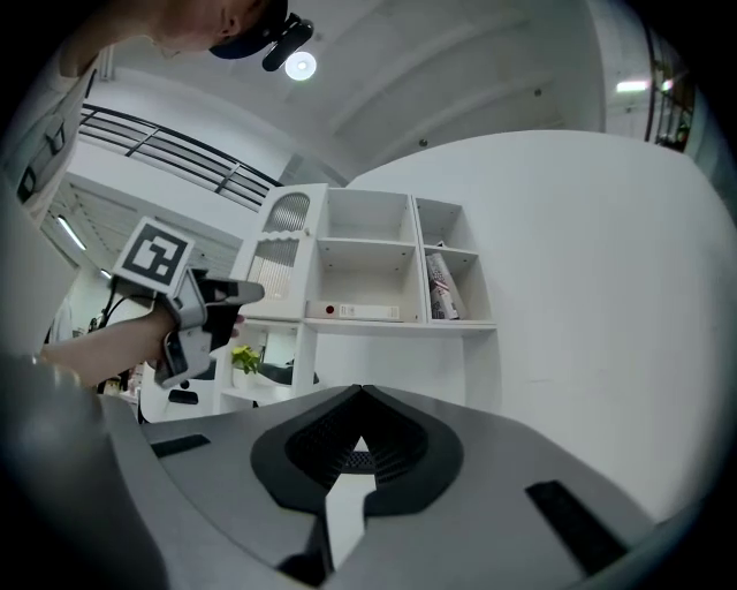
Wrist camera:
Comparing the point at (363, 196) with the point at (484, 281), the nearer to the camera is the point at (484, 281).
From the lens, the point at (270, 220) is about 66.2 cm away.
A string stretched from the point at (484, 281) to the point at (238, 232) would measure 226.6 cm.
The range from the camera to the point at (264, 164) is 227.5 cm.
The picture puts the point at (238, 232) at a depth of 163.7 cm.
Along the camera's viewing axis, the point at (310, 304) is 55.0 cm out.
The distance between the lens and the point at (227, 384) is 46.7 cm.
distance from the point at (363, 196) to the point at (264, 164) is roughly 292.6 cm
